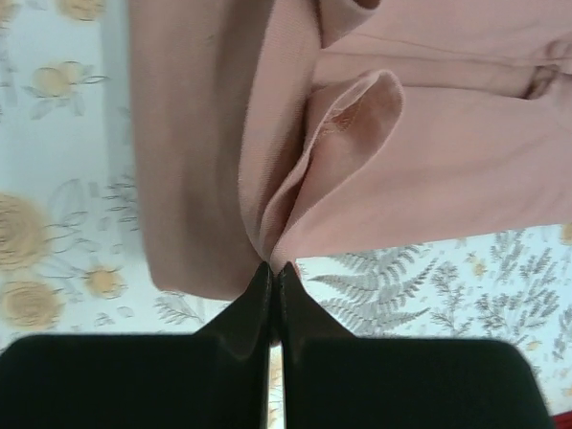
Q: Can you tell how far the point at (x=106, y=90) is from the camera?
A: 177 mm.
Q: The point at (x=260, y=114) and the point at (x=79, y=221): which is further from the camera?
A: The point at (x=79, y=221).
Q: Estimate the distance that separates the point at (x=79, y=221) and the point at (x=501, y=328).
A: 346 mm.
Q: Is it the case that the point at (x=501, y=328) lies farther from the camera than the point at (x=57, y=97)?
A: Yes.
